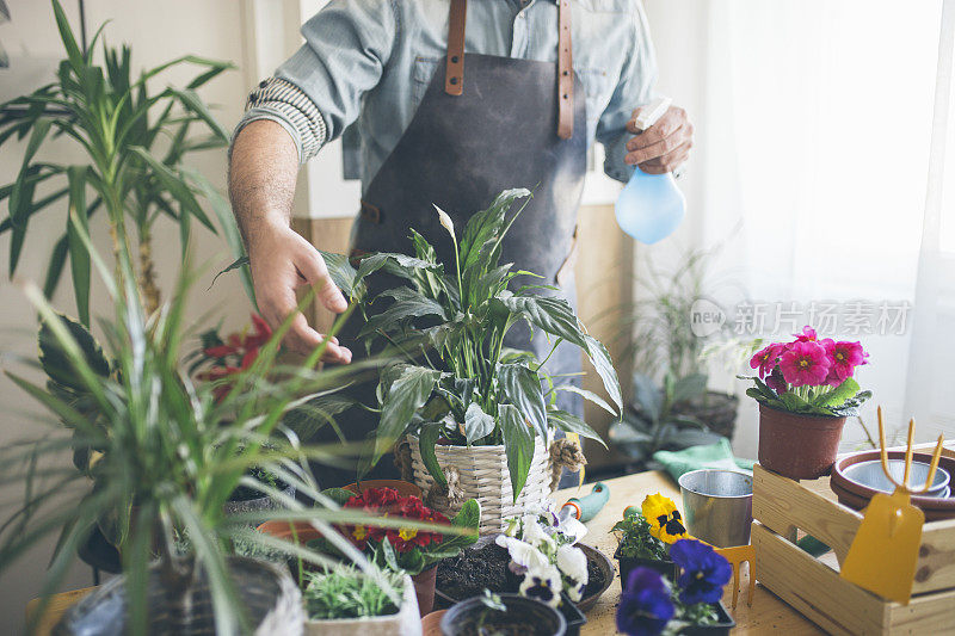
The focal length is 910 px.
Report the depth value at the small plastic pot at column 506, row 619. Answer: 0.95m
Does the wicker basket planter at column 484, row 481 sit beyond the 2m mark from the camera? Answer: no
Please estimate how far the garden trowel at column 889, row 531 lies from the wicker basket planter at column 484, row 481. Answer: 0.48m
Estimate how far from the lens the garden trowel at column 889, row 531 is. Answer: 0.98m
Which is nearest the camera out of the ceramic dish at column 897, row 471 and the blue spray bottle at column 651, row 193? Answer: the ceramic dish
Is the point at column 270, row 96 more distant from the camera than 2m? Answer: no
depth from camera for the point at column 897, row 70 Answer: 1.84m
Could you figure out which of the point at column 326, row 107 and the point at column 878, row 45 is farther away? Answer: the point at column 878, row 45
